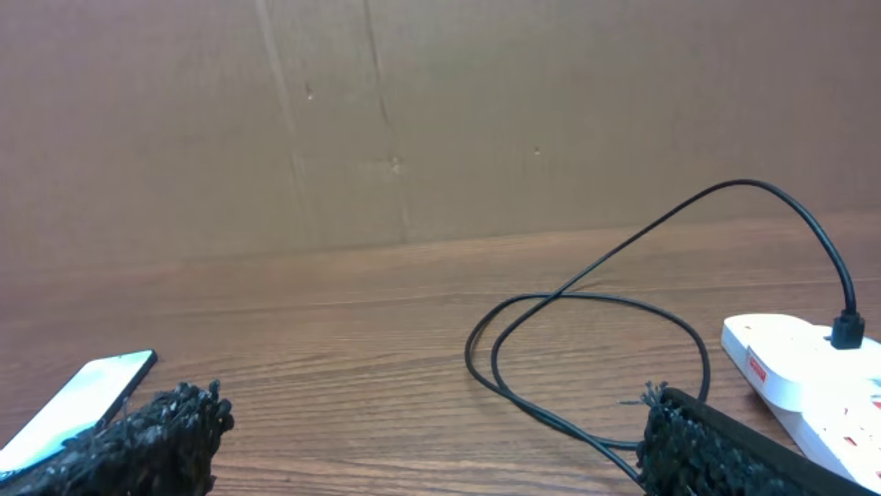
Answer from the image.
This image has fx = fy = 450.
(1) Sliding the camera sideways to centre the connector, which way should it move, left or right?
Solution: Right.
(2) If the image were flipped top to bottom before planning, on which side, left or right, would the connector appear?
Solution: Right.
